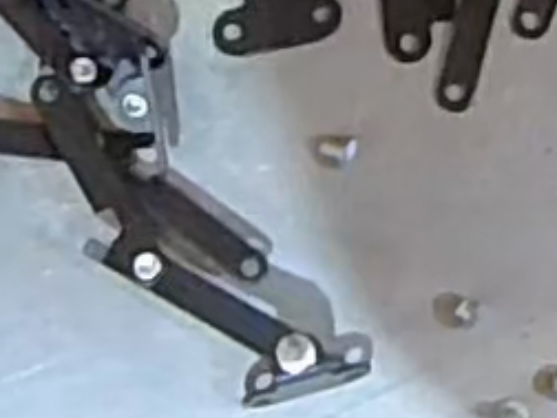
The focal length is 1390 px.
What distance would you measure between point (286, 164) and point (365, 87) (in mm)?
25

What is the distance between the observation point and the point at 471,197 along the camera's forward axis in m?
0.315

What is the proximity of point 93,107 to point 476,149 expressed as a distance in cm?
8.7

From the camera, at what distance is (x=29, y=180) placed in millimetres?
320

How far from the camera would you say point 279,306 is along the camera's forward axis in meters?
0.313

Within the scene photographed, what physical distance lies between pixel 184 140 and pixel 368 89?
43mm

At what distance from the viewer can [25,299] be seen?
320 mm

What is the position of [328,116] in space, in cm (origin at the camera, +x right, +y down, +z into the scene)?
(1.1, -2.1, 31.6)

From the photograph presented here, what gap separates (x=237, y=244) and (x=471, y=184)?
0.181 ft

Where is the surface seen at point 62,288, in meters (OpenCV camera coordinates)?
(-0.049, 0.018, 0.319)

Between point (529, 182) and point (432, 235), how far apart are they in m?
0.025

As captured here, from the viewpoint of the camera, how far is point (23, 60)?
0.318 metres

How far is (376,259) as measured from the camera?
316mm

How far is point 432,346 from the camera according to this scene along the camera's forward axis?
0.315m

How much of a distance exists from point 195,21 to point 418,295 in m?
0.081

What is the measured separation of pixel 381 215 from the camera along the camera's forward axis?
0.316 meters

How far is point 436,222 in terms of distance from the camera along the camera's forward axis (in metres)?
0.316

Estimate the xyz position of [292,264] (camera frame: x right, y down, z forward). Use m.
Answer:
(0.003, 0.013, 0.315)
